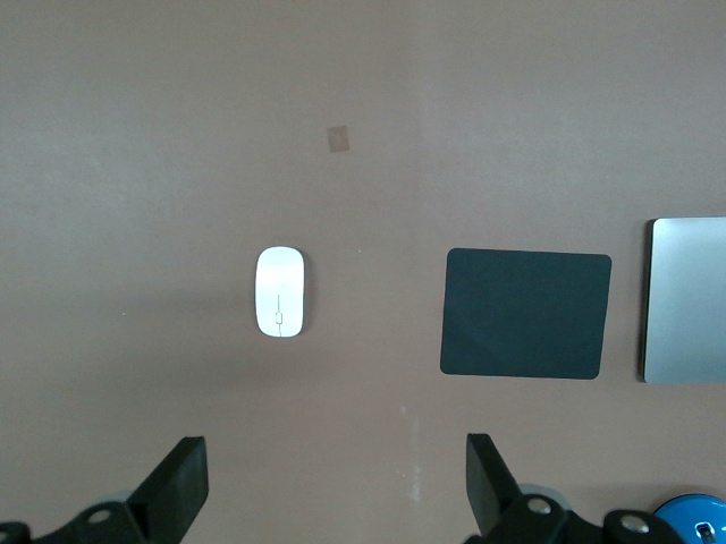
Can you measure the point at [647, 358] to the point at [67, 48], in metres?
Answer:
0.800
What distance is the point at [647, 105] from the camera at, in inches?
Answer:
20.5
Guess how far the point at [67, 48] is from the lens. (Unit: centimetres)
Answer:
50.9
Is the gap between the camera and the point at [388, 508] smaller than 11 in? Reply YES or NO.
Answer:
NO.
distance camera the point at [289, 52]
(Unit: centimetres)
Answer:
51.0
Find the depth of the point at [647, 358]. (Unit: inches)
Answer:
21.9
